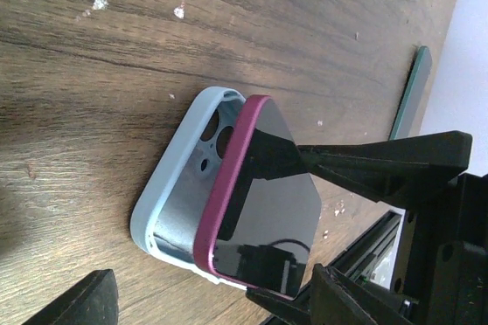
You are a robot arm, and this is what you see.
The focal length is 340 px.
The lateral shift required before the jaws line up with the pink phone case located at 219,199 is 2mm to the right.
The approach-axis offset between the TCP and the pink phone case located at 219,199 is 29mm.
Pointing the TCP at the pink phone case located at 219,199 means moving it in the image up.
